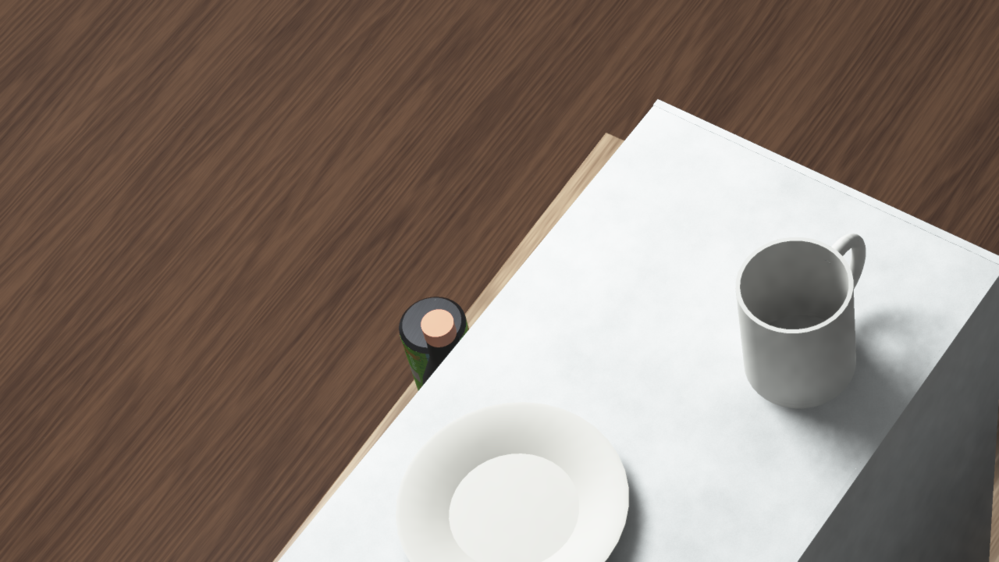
The vector from the mug near <798, 301> to the spot at <555, 305> has a length of 0.2 m.
By my estimate, the spot at <419, 336> is 2.2 m from the camera.
The nearer to the camera, of the spot at <129, 462> and the mug near <798, 301>, is the mug near <798, 301>.
Along the camera's viewing axis, the spot at <826, 264> is 1.5 m out.
Along the camera's viewing axis, the spot at <555, 305> is 1.6 m out.
The spot at <1, 513> and the spot at <826, 264> sit about 1.8 m from each other.
The depth of the spot at <425, 292> is 3.2 m.
A straight line from the spot at <425, 292> to the spot at <419, 336> would be 1.0 m long.
